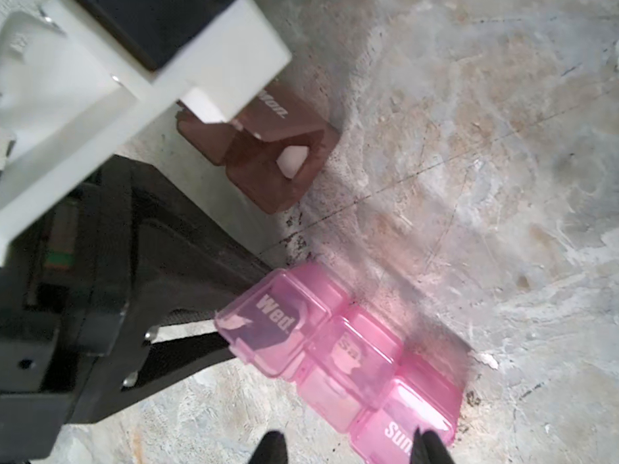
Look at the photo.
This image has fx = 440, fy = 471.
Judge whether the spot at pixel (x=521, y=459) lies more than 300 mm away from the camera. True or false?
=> False
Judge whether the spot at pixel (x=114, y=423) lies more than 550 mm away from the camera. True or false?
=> False
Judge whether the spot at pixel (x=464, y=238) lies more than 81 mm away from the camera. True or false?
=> True
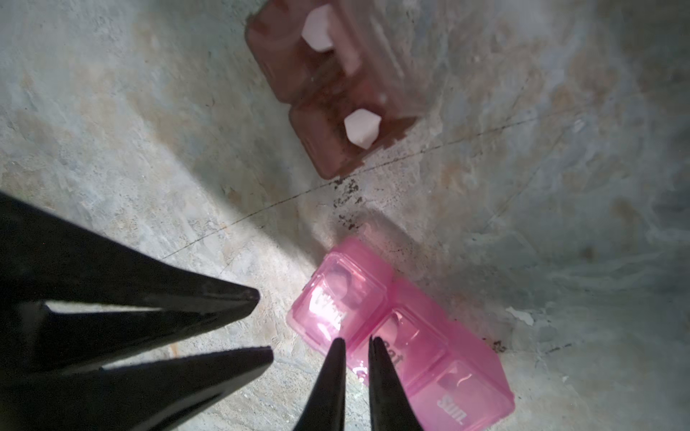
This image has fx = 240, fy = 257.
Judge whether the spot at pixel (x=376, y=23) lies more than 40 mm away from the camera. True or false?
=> True
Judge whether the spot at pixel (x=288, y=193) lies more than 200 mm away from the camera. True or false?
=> False
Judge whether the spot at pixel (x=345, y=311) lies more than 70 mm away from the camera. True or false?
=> True
